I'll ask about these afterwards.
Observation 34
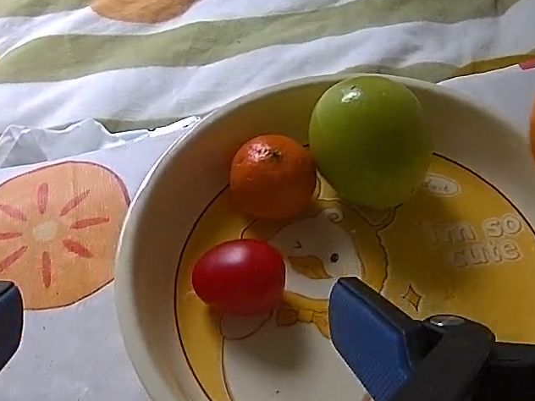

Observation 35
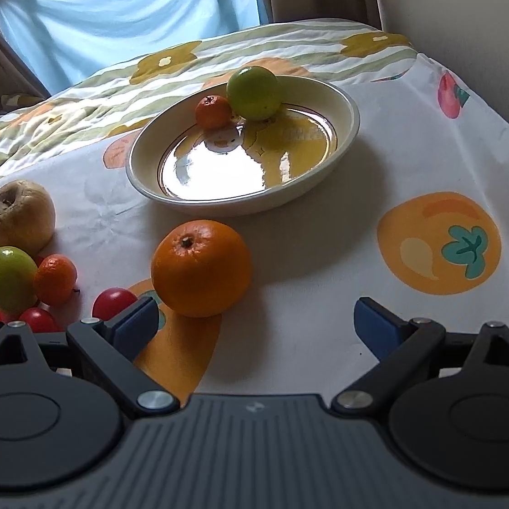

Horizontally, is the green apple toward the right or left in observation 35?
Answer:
Left.
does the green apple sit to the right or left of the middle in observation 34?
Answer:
Right.
